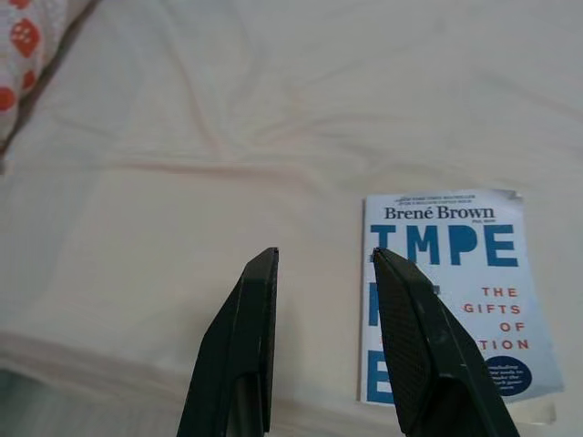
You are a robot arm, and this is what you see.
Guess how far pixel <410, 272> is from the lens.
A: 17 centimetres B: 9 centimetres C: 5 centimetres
B: 9 centimetres
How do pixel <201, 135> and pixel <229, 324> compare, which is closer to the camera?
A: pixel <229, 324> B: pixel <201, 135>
A: pixel <229, 324>
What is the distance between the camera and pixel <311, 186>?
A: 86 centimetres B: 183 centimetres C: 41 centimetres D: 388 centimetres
C: 41 centimetres
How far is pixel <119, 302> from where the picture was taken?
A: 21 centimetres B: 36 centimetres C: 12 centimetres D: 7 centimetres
B: 36 centimetres
